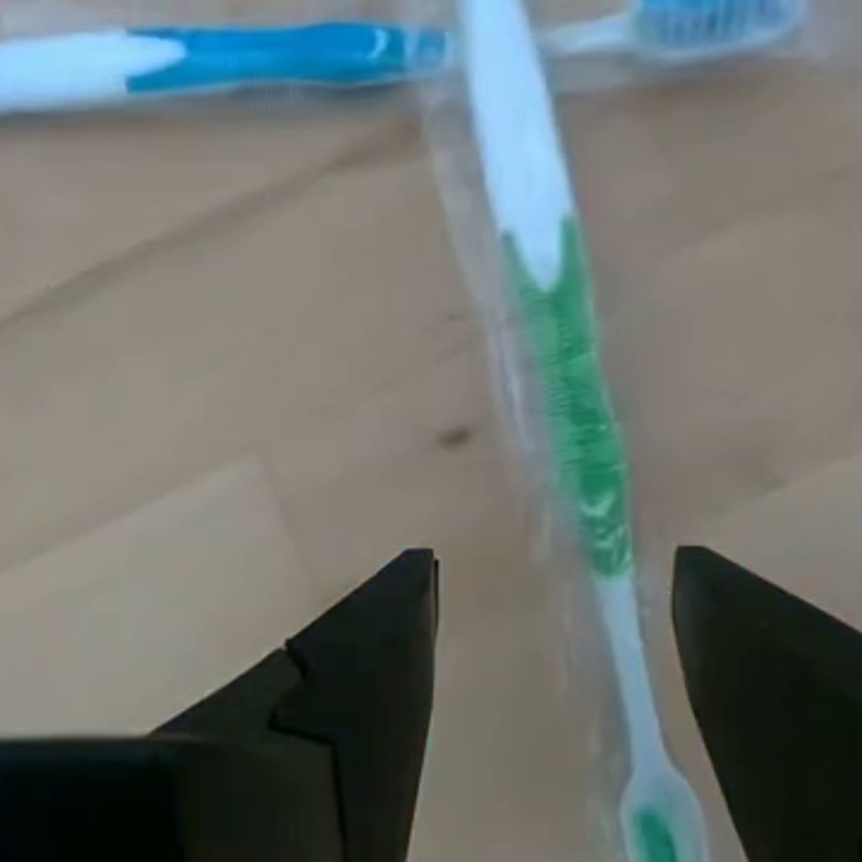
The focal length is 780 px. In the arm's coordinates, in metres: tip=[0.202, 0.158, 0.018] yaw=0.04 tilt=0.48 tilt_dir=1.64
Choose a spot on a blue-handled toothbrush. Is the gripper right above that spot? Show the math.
Blue-handled toothbrush: at (161, 68)
Going straight down, the gripper lands at: (538, 567)
Offset right in the image: about -0.068 m
Offset up in the image: about 0.091 m
Image right, in the arm's axes = (cos(yaw), sin(yaw)) = (cos(0.04), sin(0.04)) = (0.999, 0.040)
Image up, in the arm's axes = (-sin(yaw), cos(yaw)) = (-0.040, 0.999)
Move = offset right * image right + offset up * image up = -0.068 * (0.999, 0.040) + 0.091 * (-0.040, 0.999) = (-0.072, 0.088) m
Target = tip + move = (0.202, 0.158) + (-0.072, 0.088) = (0.130, 0.246) m
Distance to move = sqrt((-0.072)^2 + 0.088^2) = 0.114 m
Lined up (within 0.02 m)? 0.114 >= 0.02, so no
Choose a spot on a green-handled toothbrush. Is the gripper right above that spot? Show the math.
Green-handled toothbrush: at (571, 410)
Going straight down, the gripper lands at: (538, 567)
Offset right in the image: about 0.005 m
Offset up in the image: about 0.026 m
Image right, in the arm's axes = (cos(yaw), sin(yaw)) = (cos(0.04), sin(0.04)) = (0.999, 0.040)
Image up, in the arm's axes = (-sin(yaw), cos(yaw)) = (-0.040, 0.999)
Move = offset right * image right + offset up * image up = 0.005 * (0.999, 0.040) + 0.026 * (-0.040, 0.999) = (0.004, 0.026) m
Target = tip + move = (0.202, 0.158) + (0.004, 0.026) = (0.206, 0.184) m
Distance to move = sqrt(0.004^2 + 0.026^2) = 0.026 m
Lined up (within 0.02 m)? 0.026 >= 0.02, so no
